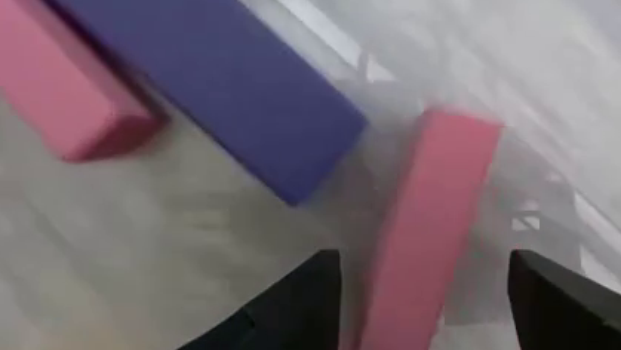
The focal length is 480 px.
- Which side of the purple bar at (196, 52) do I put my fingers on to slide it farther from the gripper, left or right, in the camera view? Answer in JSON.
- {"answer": "right"}
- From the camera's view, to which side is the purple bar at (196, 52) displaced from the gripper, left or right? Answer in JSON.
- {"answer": "left"}
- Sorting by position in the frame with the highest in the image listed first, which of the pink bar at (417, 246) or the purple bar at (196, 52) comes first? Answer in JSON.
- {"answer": "the purple bar"}
